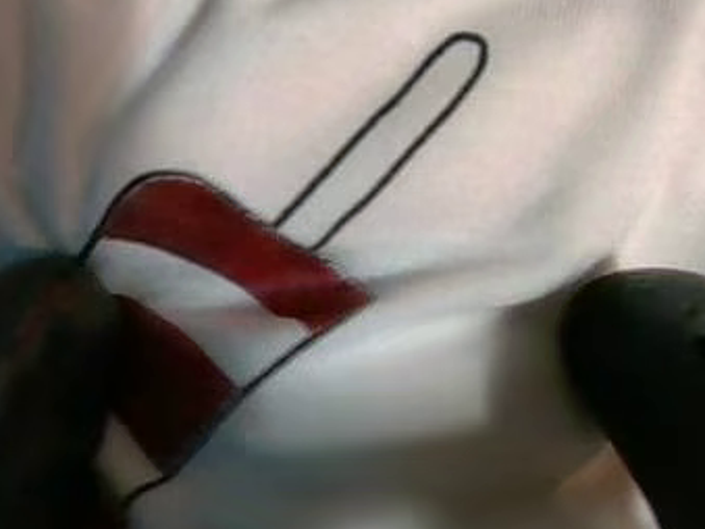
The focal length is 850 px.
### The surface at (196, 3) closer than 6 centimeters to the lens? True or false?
False

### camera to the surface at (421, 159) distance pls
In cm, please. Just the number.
9.4

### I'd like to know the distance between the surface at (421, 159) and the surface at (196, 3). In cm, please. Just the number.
3.2

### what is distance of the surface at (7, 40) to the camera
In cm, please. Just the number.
9.2

